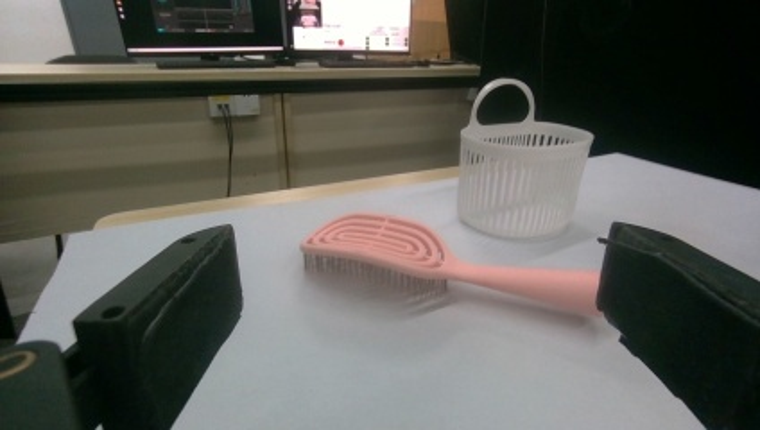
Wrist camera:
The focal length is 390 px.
The basket is roughly 115 mm across.
